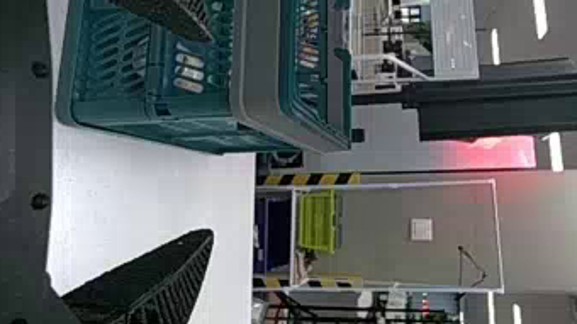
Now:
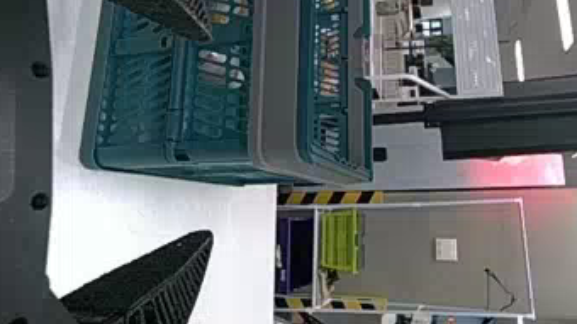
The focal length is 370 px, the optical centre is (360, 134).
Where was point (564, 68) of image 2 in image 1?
[537, 55]
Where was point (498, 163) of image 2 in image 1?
[472, 145]
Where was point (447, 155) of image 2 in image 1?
[423, 136]
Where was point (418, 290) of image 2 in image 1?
[393, 269]
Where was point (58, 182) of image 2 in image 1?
hidden
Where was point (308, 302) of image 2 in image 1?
[285, 282]
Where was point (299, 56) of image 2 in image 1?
[281, 12]
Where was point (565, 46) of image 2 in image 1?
[540, 33]
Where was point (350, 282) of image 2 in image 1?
[327, 262]
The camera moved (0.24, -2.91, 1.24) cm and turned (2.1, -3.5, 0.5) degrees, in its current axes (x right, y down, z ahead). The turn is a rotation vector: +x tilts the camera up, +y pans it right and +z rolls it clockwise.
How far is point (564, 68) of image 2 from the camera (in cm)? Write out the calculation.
In image 1: (537, 55)
Lens distortion: small
Corrected for the turn = (537, 55) rotated by (-2.1, 3.5, -0.5) degrees = (564, 65)
Parallax in y = 65 - 68 = -3 px, too small to triangulate
Estimated depth ~ 451.1 cm
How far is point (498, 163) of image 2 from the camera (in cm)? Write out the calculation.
In image 1: (472, 145)
Lens distortion: small
Corrected for the turn = (472, 145) rotated by (-2.1, 3.5, -0.5) degrees = (498, 158)
Parallax in y = 158 - 163 = -5 px, too small to triangulate
Estimated depth ~ 225.9 cm
